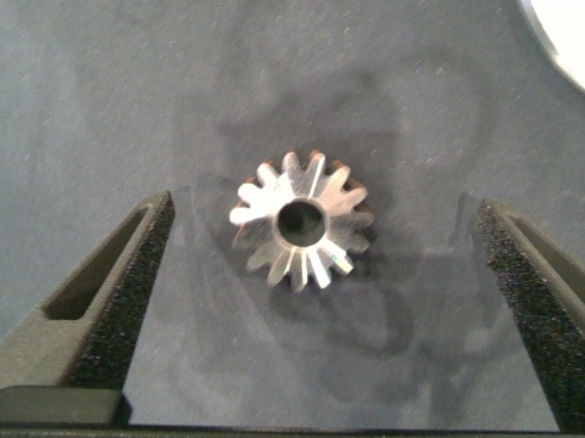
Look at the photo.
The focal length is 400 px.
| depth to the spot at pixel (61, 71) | 13.2cm |
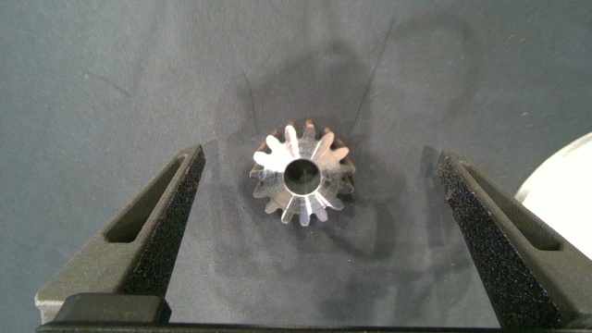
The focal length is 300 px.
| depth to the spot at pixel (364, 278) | 15.9cm |
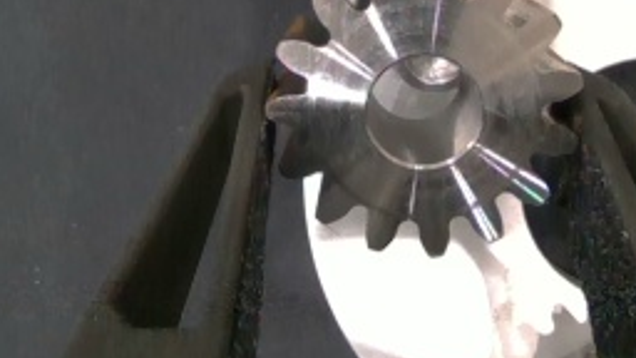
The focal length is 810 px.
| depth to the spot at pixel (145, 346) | 7.6cm |
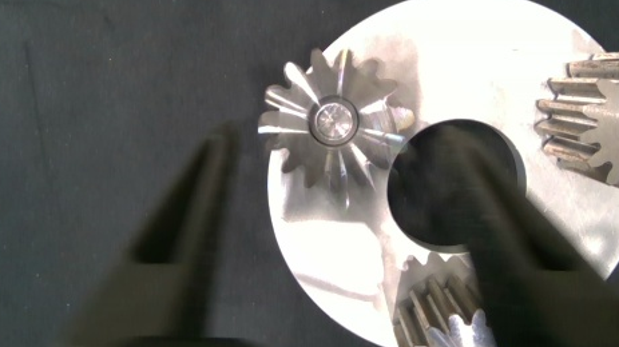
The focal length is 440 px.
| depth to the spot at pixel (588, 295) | 7.7cm |
